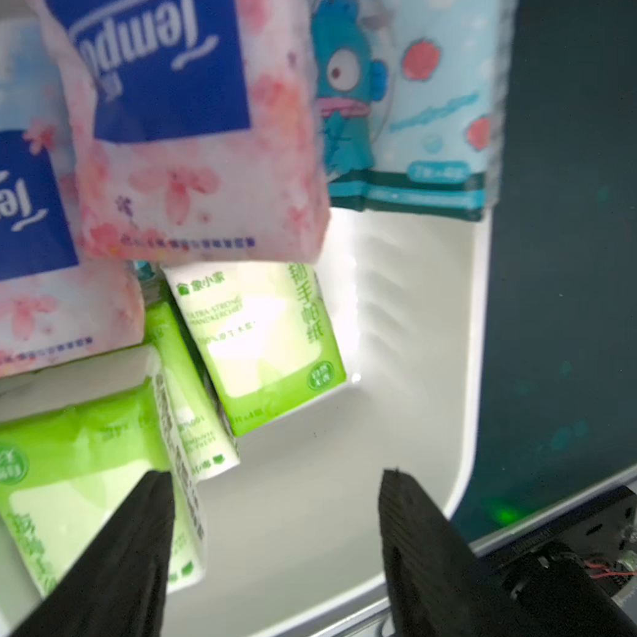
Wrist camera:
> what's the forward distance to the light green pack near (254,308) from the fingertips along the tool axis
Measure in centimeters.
5.5 centimeters.
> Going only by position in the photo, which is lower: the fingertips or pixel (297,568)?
Pixel (297,568).
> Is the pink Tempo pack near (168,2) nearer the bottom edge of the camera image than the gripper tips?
No.
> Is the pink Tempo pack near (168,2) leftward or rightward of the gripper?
Left.
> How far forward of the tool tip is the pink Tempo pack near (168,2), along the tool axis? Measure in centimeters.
1.1 centimeters.
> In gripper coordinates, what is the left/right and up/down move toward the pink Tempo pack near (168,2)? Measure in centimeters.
1.7 centimeters left, then 9.3 centimeters up.
